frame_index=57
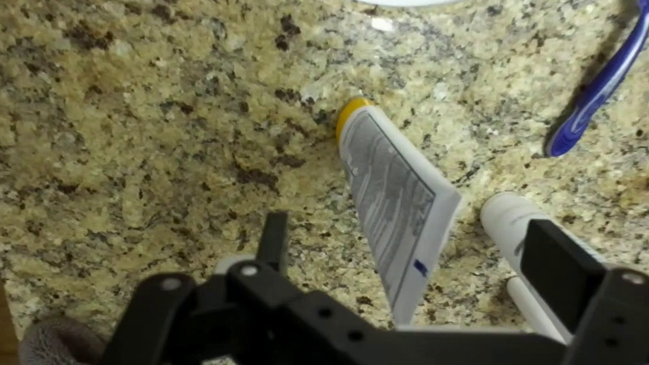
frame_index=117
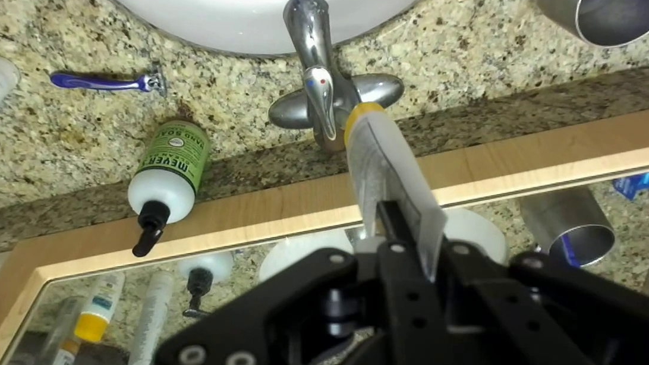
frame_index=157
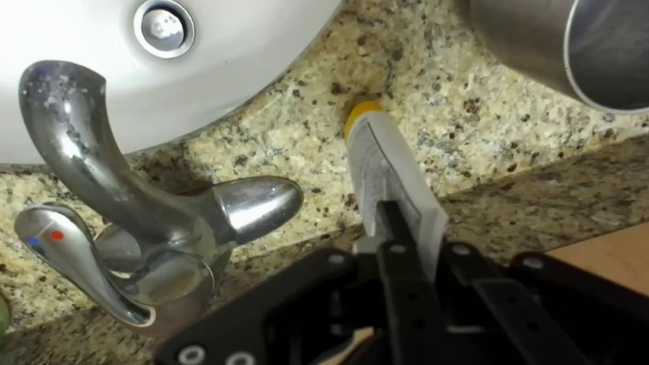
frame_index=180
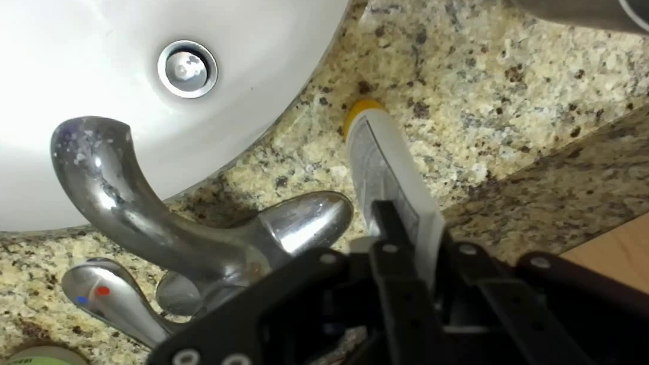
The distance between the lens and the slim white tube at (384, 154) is 17.6 centimetres.
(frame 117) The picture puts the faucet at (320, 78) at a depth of 37.0 centimetres.
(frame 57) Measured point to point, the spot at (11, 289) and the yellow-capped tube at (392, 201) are 31.2 centimetres apart.
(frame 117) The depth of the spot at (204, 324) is 9.4 centimetres.
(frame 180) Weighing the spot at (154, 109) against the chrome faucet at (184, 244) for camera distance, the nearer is the chrome faucet at (184, 244).
